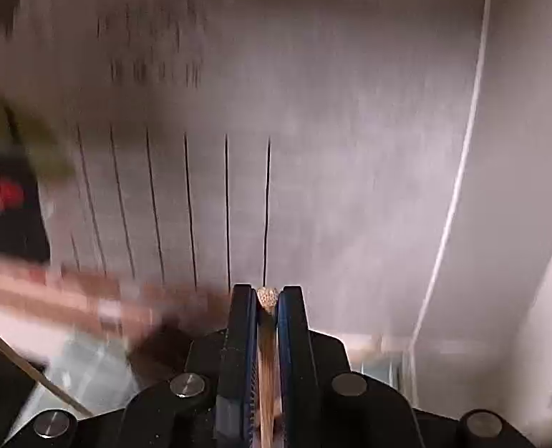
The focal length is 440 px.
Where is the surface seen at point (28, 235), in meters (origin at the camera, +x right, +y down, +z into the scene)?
(-0.327, 0.021, 0.519)

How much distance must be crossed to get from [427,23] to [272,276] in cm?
30.8

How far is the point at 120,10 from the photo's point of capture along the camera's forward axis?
348 mm

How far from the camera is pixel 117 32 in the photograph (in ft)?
1.181

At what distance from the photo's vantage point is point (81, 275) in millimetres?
540

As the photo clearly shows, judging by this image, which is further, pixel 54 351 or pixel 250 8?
pixel 54 351

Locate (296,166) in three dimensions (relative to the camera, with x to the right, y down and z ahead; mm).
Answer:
(19, -54, 413)

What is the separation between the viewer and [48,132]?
42.9cm

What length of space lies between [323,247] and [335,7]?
24.1 cm

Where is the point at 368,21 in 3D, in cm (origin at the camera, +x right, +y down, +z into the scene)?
(7.7, -16.5, 32.9)

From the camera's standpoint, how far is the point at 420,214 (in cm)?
42.3

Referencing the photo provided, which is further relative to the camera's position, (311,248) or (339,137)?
(311,248)

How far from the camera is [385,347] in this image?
524 mm

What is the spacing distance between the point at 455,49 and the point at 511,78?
7.6cm

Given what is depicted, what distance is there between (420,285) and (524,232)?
229mm

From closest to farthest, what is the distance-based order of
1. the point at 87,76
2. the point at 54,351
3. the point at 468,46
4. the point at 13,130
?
the point at 468,46 < the point at 87,76 < the point at 13,130 < the point at 54,351

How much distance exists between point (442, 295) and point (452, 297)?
3.7cm

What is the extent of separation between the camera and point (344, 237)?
449 mm

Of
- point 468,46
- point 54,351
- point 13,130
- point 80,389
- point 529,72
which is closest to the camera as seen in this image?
point 529,72

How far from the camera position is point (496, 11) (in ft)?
0.952

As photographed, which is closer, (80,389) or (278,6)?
(278,6)

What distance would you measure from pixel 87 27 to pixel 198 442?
1.316 feet

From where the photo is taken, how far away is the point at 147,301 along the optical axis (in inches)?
21.40
